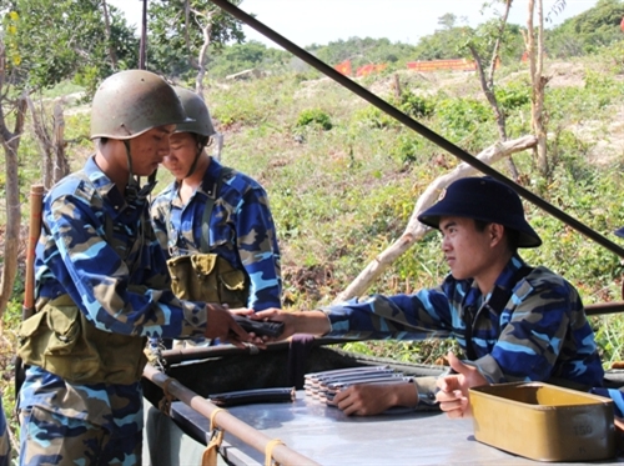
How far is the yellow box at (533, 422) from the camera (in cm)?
268.4
